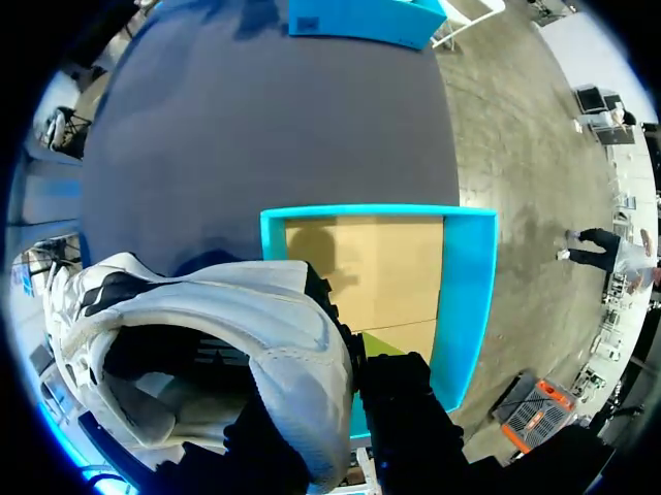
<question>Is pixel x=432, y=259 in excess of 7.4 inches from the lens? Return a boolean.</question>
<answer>true</answer>
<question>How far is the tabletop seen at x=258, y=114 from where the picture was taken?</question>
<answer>Around 11.9 inches.</answer>
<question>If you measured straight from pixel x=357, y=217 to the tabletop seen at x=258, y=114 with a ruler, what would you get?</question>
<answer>About 10.1 inches, straight-line.</answer>
